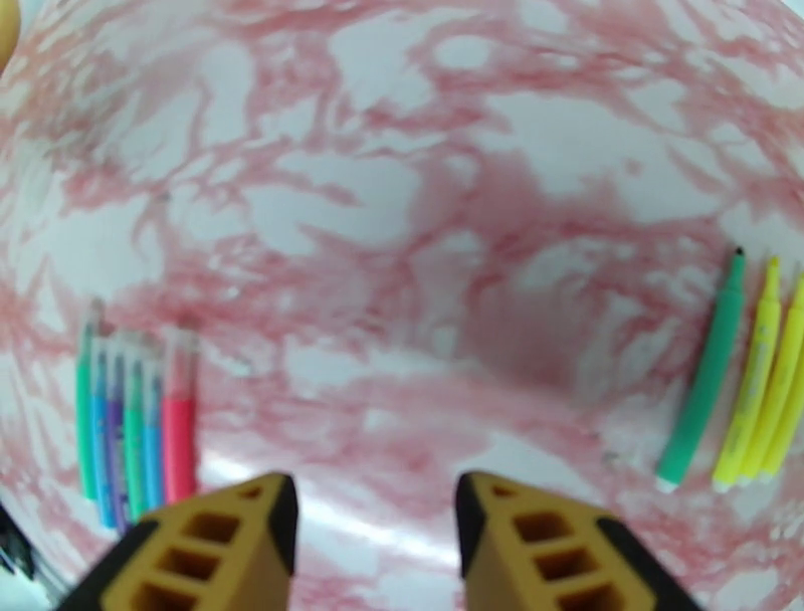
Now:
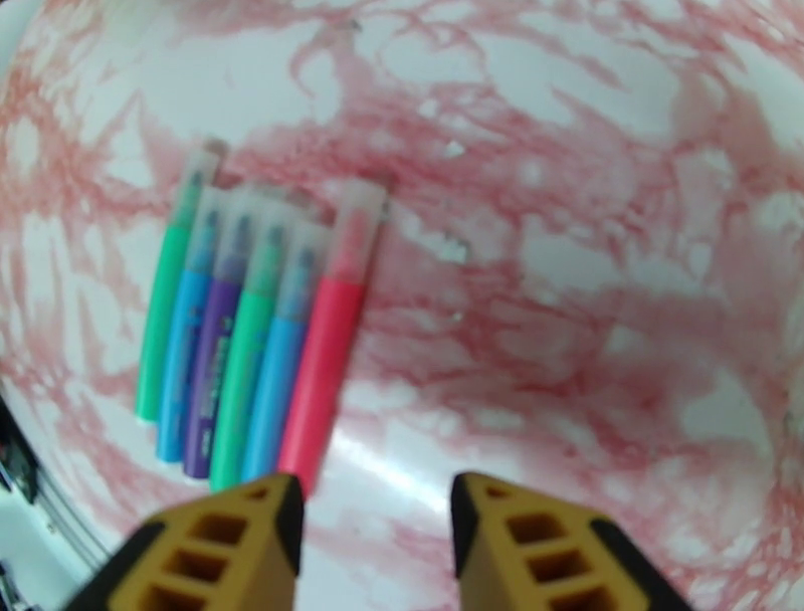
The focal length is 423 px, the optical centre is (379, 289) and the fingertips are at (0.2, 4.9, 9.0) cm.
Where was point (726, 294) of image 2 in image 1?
[481, 364]
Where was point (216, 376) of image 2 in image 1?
[122, 465]
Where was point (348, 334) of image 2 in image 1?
[187, 433]
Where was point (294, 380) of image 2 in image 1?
[163, 467]
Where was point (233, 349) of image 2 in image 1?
[127, 447]
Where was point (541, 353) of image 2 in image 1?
[313, 435]
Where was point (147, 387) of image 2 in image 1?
[86, 476]
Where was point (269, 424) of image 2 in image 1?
[156, 497]
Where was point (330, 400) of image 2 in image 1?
[189, 478]
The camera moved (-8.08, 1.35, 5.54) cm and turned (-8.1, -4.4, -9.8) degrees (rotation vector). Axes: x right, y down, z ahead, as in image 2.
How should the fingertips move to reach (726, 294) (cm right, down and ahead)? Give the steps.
Same point in image 1: (481, 364)
Lens distortion: too large to triangulate
Estimated depth ≈ 11.6 cm
Right of the camera ≈ 13.3 cm
Down from the camera ≈ 0.2 cm
Offset = (right, down, depth) − fingertips = (13.3, 0.2, 11.6) − (0.2, 4.9, 9.0) = (13.1, -4.7, 2.6) cm
Is that point where the fingertips would close? no
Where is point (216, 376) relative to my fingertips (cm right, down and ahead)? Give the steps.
Same point in image 1: (122, 465)
Lens distortion: too large to triangulate
Estimated depth ≈ 15.9 cm
Right of the camera ≈ -6.6 cm
Down from the camera ≈ 3.5 cm
Offset = (right, down, depth) − fingertips = (-6.6, 3.5, 15.9) − (0.2, 4.9, 9.0) = (-6.8, -1.4, 6.9) cm
Is that point where the fingertips would close? no
